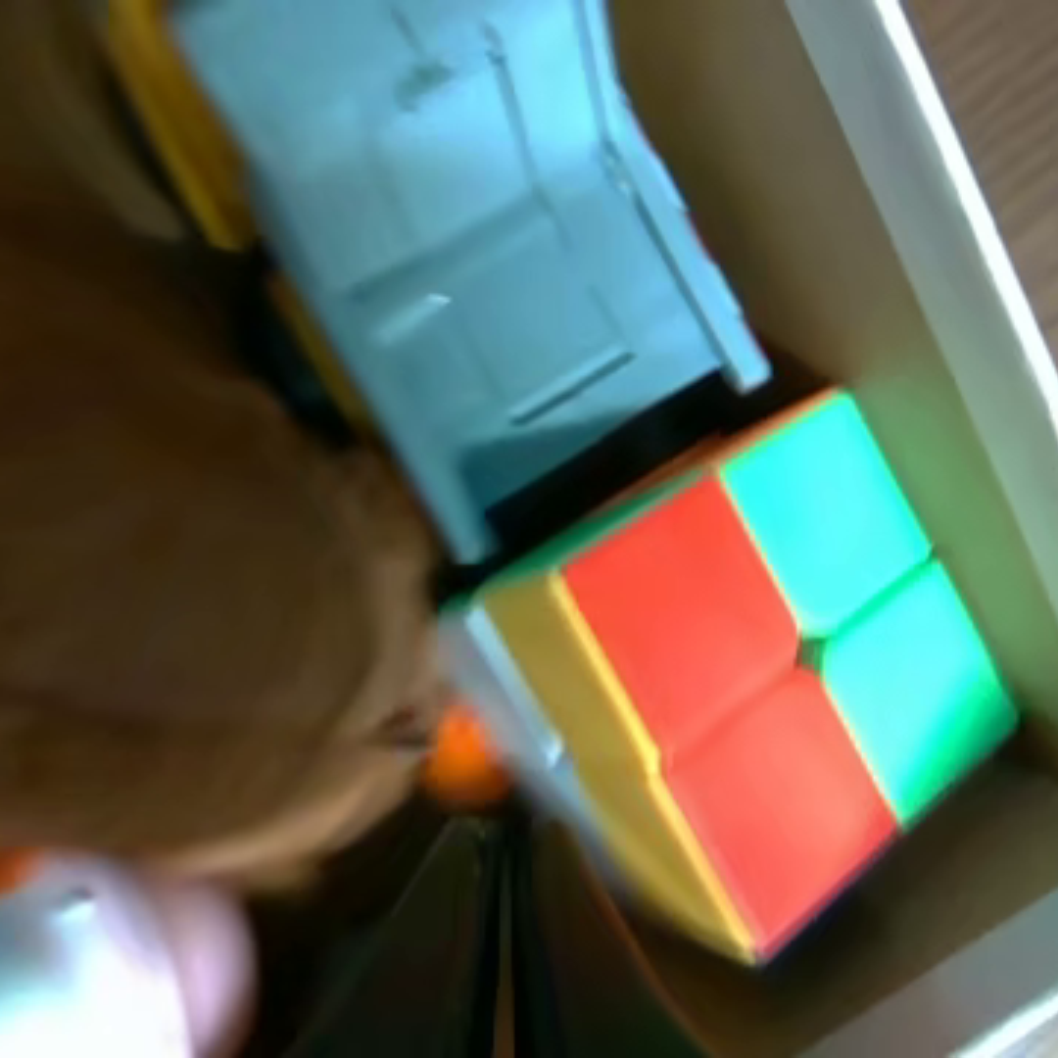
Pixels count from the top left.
(1) Please tell me the depth of the multicoloured cube as seen from the camera.
1. 0.058 meters 2. 0.032 meters 3. 0.107 meters
Solution: 3. 0.107 meters
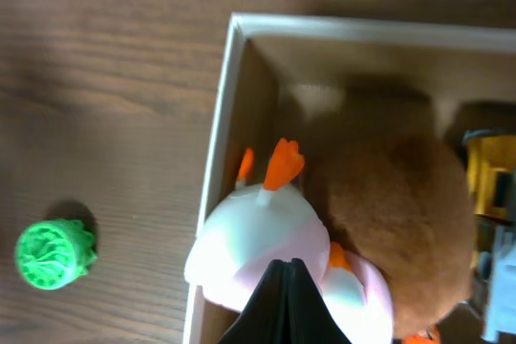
(2) Please tell me the depth of the brown plush as seen from the camera.
1. 0.250 meters 2. 0.133 meters
Solution: 2. 0.133 meters
